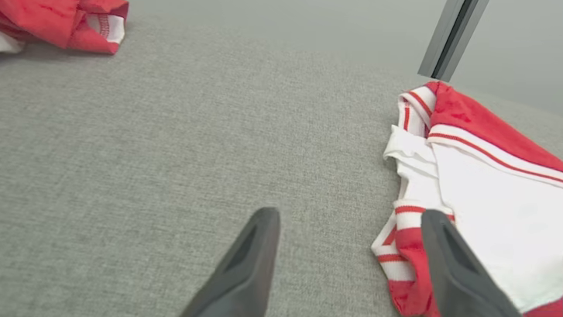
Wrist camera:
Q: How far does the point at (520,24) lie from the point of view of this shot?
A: Along the camera's viewing axis, the point at (520,24) is 63.8 cm out.
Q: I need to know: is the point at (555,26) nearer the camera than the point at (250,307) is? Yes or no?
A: No
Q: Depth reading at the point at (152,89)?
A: The z-distance from the camera to the point at (152,89) is 27.4 cm.
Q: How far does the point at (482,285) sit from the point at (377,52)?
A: As the crow flies, the point at (377,52) to the point at (482,285) is 68.8 cm.
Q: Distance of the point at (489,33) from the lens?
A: Relative to the camera, the point at (489,33) sits at a depth of 66.0 cm.
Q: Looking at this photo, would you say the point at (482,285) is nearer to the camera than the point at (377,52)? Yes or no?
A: Yes
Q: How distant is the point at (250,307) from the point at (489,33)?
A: The direct distance between the point at (489,33) and the point at (250,307) works out to 74.5 cm.
